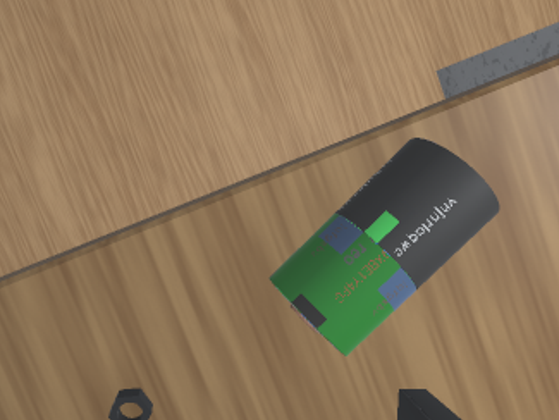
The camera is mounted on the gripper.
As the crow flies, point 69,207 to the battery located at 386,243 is 34 inches.
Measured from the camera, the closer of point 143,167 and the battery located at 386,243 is the battery located at 386,243.
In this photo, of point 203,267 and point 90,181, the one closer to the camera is point 203,267.
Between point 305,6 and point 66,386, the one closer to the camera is point 66,386.
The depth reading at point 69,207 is 36 inches.
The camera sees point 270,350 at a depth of 7 inches.
